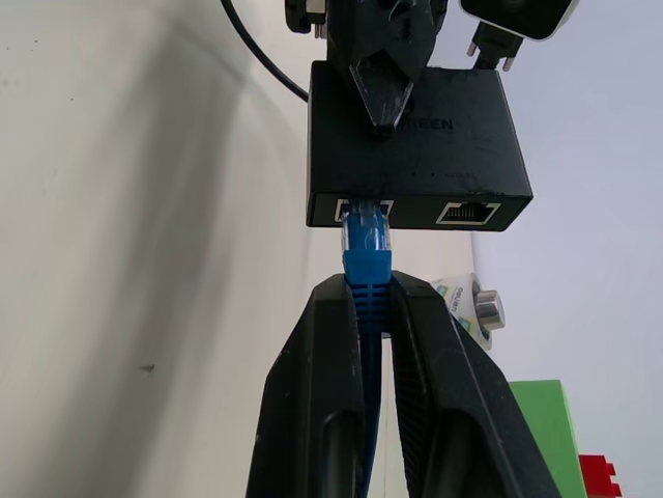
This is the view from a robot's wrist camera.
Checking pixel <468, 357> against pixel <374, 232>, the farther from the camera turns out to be pixel <374, 232>.
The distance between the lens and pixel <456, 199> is 4 inches.
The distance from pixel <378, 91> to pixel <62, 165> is 5 inches.
